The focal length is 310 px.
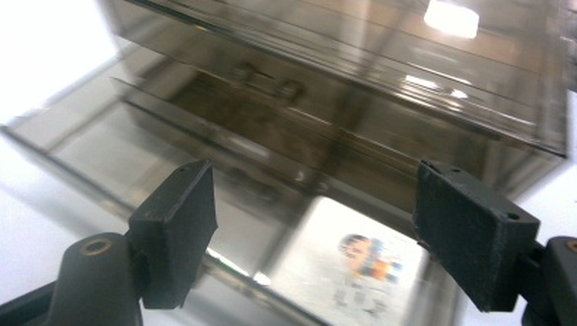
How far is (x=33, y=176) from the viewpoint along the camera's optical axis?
0.214 m

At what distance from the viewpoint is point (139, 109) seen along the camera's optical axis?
253 mm

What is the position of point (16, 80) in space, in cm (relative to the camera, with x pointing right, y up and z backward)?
(-24.1, 7.4, -27.0)

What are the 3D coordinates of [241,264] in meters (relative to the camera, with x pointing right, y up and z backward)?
(-0.028, -0.061, -0.186)

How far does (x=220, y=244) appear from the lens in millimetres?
192

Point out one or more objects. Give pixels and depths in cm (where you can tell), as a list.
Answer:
- low drawer (233, 201): 20.8 cm
- box (356, 57)

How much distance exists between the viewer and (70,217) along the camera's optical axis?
198 millimetres

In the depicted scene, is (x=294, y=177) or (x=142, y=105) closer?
(x=294, y=177)

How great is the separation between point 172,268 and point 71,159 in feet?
0.678

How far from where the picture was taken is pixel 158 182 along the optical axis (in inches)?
8.45

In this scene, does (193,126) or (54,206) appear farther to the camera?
(193,126)

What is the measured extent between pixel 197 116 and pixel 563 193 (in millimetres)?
286

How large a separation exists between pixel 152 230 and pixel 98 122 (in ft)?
0.730

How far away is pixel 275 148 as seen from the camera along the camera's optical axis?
23.6 centimetres

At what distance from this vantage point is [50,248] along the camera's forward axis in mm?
186

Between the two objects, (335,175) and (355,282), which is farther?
(335,175)

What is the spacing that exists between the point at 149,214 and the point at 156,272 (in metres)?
0.013

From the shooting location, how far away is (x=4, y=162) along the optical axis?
0.722 ft
